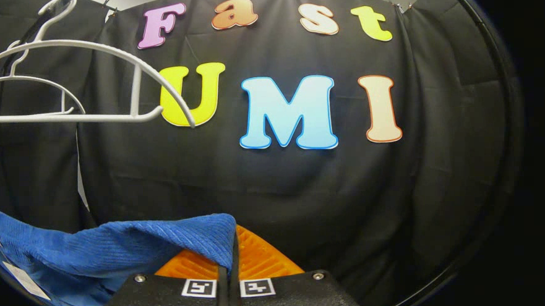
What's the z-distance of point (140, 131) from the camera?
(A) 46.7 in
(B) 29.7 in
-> B
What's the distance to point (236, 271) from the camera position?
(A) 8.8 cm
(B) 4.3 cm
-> A
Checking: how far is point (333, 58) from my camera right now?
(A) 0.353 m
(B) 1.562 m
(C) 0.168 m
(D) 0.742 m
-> D
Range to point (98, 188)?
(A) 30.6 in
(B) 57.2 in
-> A
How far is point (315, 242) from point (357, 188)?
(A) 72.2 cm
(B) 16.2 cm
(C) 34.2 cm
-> C
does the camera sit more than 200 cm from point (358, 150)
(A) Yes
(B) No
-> B
